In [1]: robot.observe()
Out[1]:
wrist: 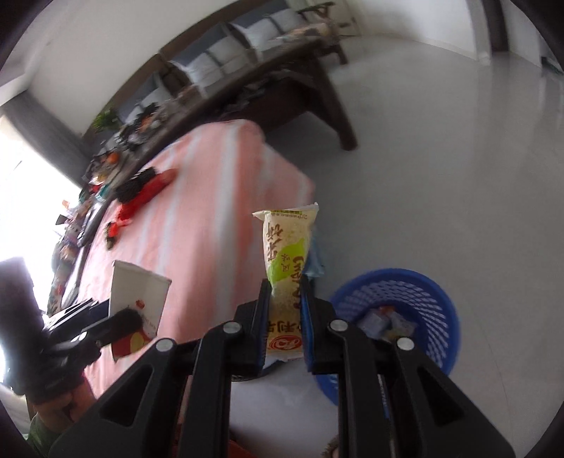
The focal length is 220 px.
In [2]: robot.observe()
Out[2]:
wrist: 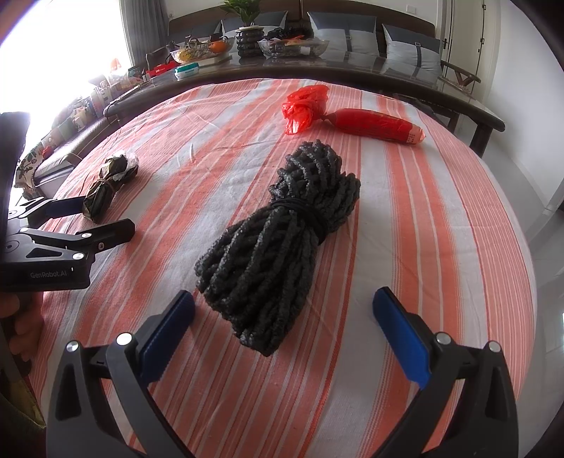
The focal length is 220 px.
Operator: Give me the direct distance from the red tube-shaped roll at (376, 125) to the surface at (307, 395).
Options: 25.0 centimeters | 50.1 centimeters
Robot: 25.0 centimeters
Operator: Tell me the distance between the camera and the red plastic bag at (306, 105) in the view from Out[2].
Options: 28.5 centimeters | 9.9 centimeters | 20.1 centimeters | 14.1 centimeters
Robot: 20.1 centimeters
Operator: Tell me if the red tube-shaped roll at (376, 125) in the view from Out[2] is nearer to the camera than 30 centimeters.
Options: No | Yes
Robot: Yes
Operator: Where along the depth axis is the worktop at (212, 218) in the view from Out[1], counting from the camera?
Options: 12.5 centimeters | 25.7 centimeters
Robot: 25.7 centimeters
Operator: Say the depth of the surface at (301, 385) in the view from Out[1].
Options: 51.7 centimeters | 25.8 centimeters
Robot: 51.7 centimeters
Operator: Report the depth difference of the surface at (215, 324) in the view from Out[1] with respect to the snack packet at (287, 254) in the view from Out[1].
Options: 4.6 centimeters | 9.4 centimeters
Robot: 9.4 centimeters
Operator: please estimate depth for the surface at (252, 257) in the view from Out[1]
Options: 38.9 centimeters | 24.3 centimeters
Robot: 24.3 centimeters
